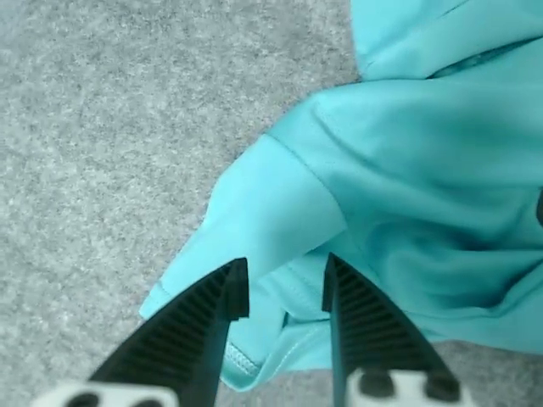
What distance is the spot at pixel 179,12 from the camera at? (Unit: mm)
174
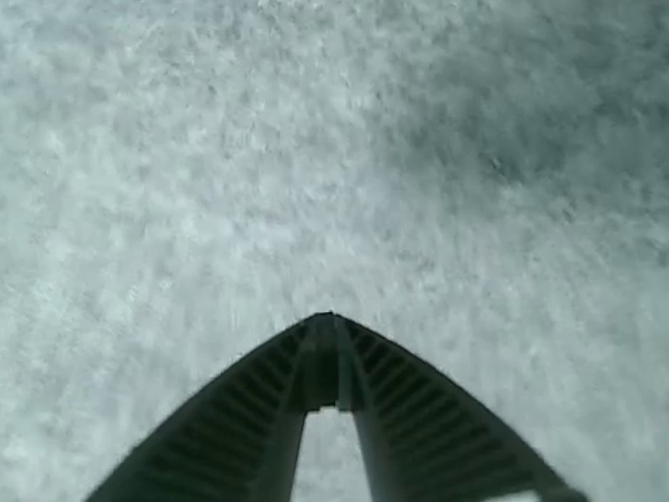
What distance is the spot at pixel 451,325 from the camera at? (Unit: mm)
182
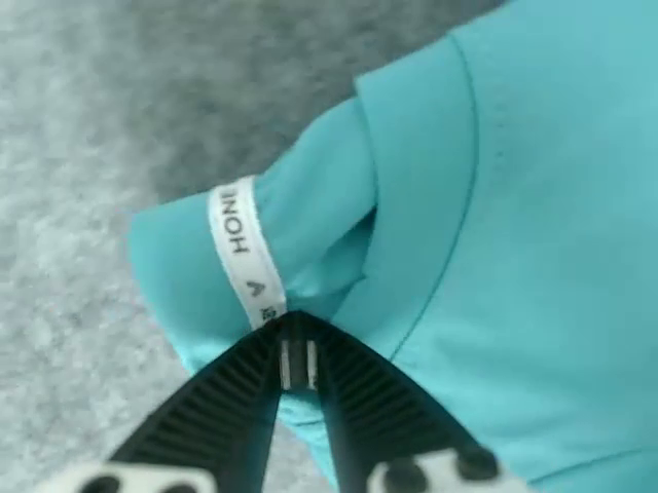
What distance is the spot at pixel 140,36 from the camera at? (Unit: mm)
97
